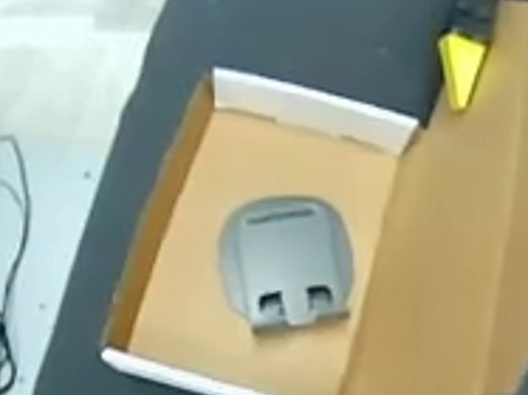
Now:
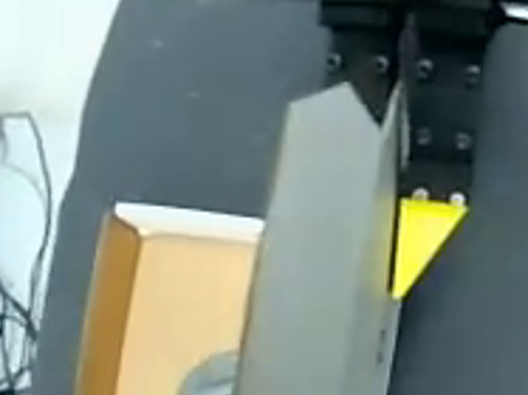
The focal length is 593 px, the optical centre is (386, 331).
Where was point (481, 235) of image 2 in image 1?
hidden
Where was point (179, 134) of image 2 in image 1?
[228, 60]
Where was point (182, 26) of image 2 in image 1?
out of view
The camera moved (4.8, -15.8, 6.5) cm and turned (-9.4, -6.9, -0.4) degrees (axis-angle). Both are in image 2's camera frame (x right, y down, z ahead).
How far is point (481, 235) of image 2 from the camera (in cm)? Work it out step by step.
In image 1: hidden, so can't triangulate
Depth by eye ≈ 31.4 cm
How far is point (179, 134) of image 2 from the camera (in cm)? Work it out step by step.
In image 1: (228, 60)
Lens distortion: too large to triangulate
Depth by eye ≈ 31.3 cm
